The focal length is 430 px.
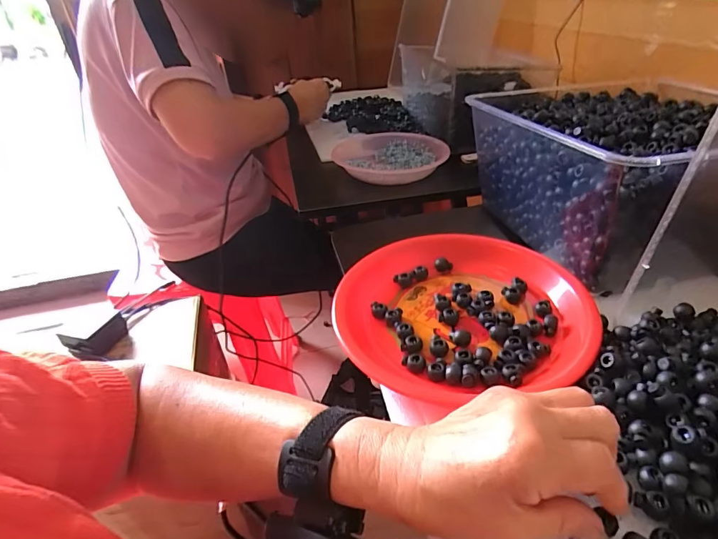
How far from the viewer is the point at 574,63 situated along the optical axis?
785 millimetres

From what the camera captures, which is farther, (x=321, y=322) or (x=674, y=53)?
(x=321, y=322)

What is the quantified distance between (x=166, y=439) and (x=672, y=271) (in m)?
0.487

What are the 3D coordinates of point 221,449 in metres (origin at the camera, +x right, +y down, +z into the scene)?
(-0.088, 0.117, 0.288)

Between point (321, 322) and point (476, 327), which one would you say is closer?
point (476, 327)

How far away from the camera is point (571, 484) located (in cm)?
19.8

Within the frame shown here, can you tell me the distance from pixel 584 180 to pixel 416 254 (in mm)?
184

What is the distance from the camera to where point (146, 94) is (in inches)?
25.35

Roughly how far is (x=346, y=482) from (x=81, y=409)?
15.9 centimetres

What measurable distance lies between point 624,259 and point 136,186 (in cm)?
80.4

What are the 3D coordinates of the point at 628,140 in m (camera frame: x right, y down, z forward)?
(0.268, -0.128, 0.401)

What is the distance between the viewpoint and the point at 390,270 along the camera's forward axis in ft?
1.490

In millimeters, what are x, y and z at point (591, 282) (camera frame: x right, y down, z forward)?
(230, 12, 403)

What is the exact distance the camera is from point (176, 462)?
0.966 feet

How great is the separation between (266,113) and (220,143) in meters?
0.094

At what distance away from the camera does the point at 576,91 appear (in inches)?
21.87

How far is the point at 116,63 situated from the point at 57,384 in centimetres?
60.0

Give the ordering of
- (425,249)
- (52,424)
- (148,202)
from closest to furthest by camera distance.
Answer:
(52,424), (425,249), (148,202)

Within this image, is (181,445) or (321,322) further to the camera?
(321,322)

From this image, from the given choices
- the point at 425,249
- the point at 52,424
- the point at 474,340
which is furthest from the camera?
the point at 425,249

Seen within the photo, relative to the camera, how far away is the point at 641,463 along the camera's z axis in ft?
0.847

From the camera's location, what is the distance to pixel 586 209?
1.229ft

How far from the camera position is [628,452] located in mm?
267
